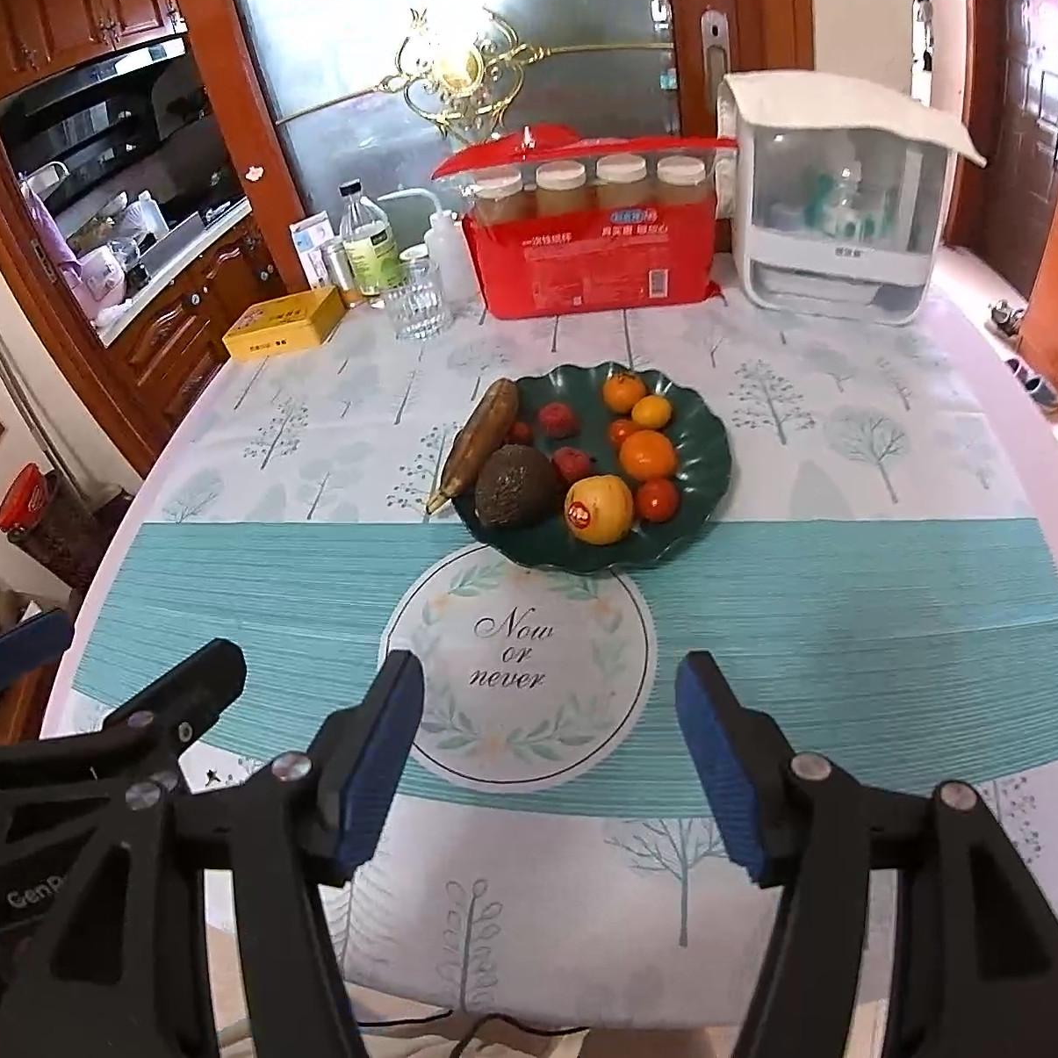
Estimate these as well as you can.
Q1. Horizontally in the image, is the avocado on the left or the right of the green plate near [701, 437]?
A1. left

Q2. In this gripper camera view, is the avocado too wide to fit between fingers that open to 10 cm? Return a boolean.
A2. false

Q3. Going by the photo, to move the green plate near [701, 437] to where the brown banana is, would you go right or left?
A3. left

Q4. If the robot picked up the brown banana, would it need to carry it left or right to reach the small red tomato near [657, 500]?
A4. right

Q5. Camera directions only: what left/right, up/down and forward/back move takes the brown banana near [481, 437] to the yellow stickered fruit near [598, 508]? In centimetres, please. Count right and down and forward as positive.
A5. 9.0, 5.9, -5.0

